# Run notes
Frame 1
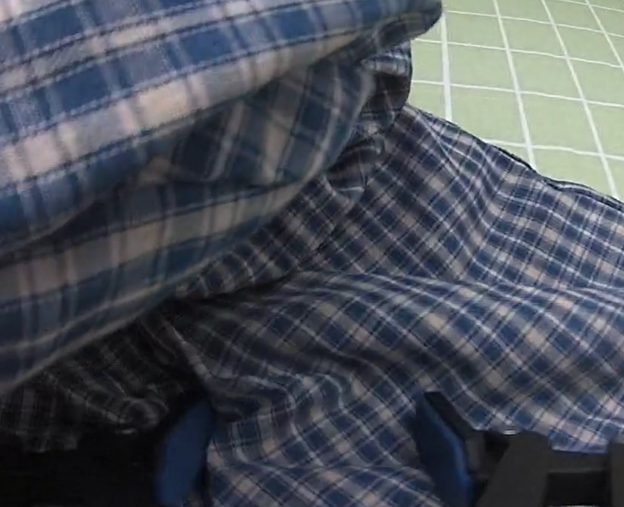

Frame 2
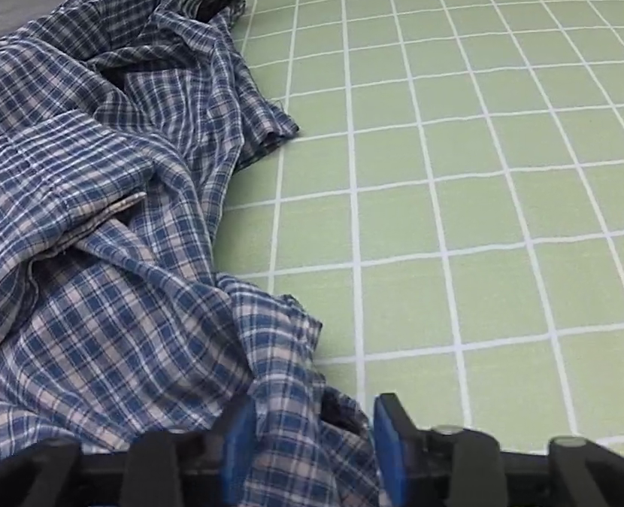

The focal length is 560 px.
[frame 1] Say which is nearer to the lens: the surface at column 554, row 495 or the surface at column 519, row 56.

That's the surface at column 554, row 495.

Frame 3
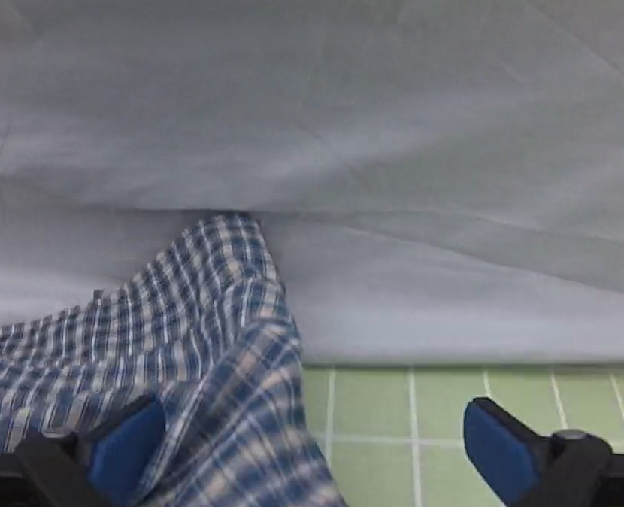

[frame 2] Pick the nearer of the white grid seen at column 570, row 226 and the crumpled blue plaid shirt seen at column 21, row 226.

The crumpled blue plaid shirt is closest.

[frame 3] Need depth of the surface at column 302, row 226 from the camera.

That's 0.264 m.

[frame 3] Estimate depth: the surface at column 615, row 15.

The camera is 0.189 m from the surface at column 615, row 15.

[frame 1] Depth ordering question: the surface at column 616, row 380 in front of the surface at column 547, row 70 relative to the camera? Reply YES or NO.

YES

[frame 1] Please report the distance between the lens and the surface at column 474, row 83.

About 0.279 m.

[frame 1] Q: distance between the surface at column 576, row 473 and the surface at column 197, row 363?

About 0.082 m, straight-line.

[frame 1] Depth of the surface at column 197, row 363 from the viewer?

0.122 m or so.

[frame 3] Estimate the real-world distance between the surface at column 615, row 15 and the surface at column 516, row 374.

Roughly 0.191 m.

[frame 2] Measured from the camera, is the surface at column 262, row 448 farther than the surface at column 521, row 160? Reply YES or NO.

NO

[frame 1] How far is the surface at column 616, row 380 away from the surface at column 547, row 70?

~0.220 m

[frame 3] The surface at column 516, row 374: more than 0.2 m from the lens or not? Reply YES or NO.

YES

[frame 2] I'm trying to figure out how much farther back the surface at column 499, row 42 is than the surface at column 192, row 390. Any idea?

Roughly 0.160 m farther from the camera.

